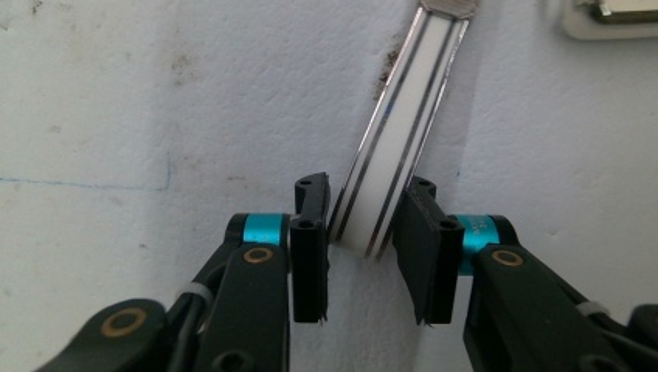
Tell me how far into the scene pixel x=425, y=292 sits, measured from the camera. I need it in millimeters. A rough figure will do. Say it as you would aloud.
Seventy-one millimetres

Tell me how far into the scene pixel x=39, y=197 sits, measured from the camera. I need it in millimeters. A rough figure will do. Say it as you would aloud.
One hundred twenty-two millimetres

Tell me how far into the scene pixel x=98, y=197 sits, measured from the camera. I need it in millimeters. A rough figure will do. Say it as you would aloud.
One hundred twenty millimetres

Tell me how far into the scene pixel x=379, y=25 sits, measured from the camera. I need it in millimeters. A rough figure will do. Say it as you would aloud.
One hundred four millimetres

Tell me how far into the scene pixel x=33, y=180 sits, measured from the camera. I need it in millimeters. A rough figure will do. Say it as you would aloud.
One hundred twenty-one millimetres

